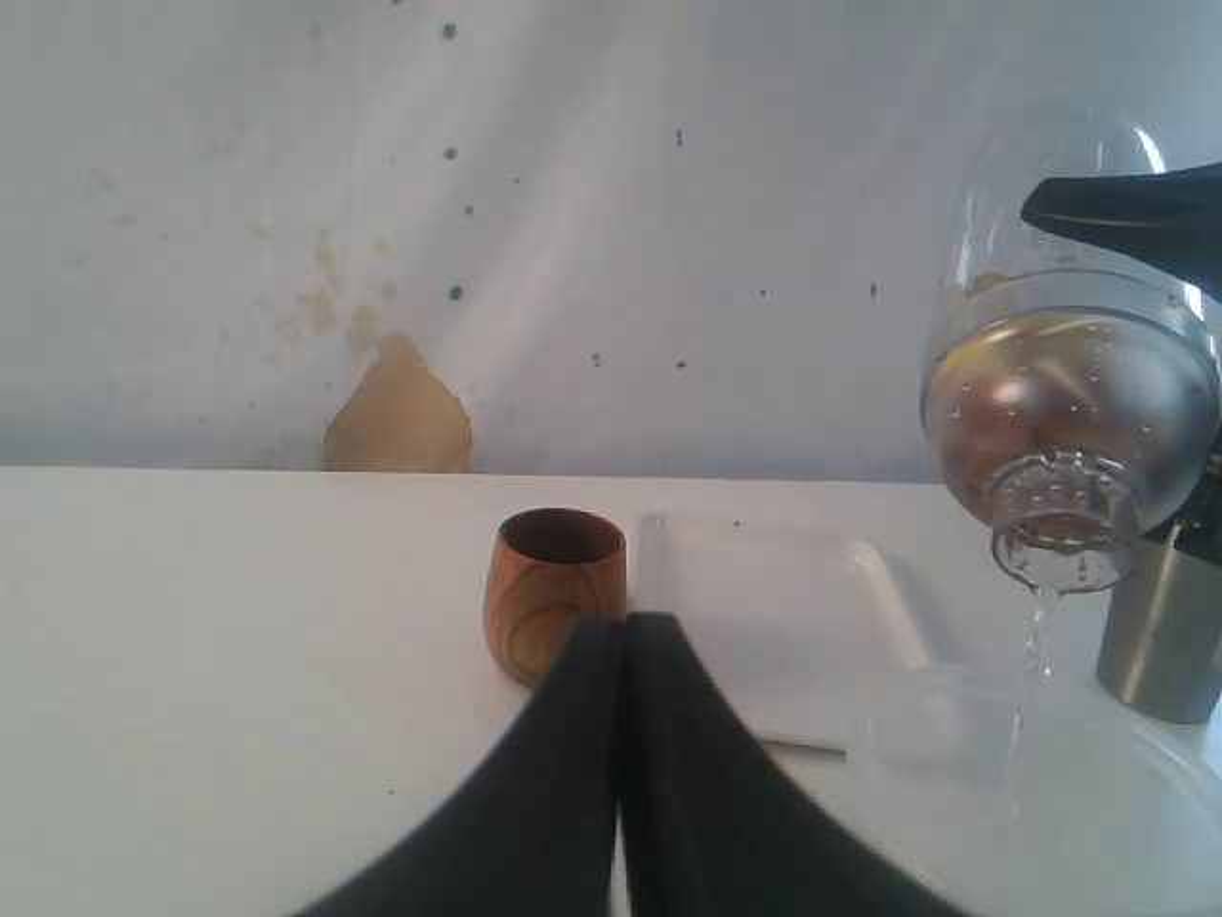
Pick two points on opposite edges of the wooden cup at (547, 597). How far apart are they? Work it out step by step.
Real span: about 6.1 cm
Opposite edges: (485, 597), (625, 597)
Apparent span = 625 - 485 = 140 px
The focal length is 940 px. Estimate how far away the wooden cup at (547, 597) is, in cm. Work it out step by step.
Depth = focal length * real span / apparent span = 940 * 6.1 / 140 = 41.0 cm
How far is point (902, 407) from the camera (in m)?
0.689
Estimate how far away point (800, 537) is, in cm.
59.0
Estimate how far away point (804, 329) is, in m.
0.653
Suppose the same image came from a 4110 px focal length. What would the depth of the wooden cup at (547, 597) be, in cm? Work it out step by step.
Depth = focal length * real span / apparent span = 4110 * 6.1 / 140 = 179.1 cm
